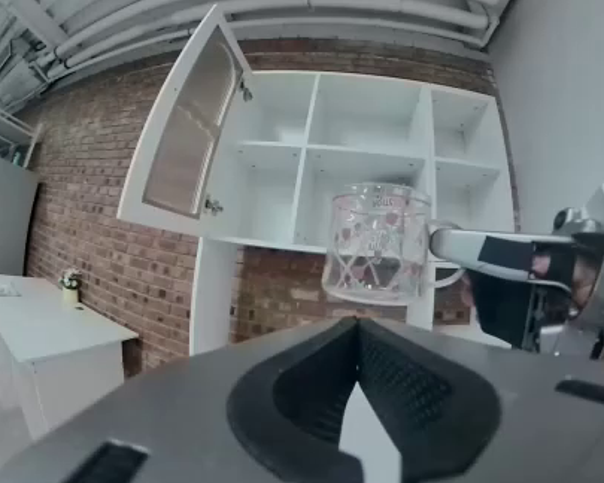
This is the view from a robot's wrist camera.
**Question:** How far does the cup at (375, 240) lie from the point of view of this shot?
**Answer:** The depth of the cup at (375, 240) is 15.3 centimeters.

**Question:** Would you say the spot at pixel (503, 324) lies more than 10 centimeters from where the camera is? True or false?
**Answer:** true

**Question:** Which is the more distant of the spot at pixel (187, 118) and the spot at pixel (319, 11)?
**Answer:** Measured from the camera, the farther of the spot at pixel (187, 118) and the spot at pixel (319, 11) is the spot at pixel (319, 11).

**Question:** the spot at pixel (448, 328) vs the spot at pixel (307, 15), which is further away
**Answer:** Of the spot at pixel (448, 328) and the spot at pixel (307, 15), the one sitting further away is the spot at pixel (307, 15).

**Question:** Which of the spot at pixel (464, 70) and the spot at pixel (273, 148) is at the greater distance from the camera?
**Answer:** Checking the spot at pixel (464, 70) against the spot at pixel (273, 148), the farther from the camera turns out to be the spot at pixel (464, 70).

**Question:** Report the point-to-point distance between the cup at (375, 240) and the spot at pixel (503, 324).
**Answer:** The straight-line distance between the cup at (375, 240) and the spot at pixel (503, 324) is 14.1 centimeters.

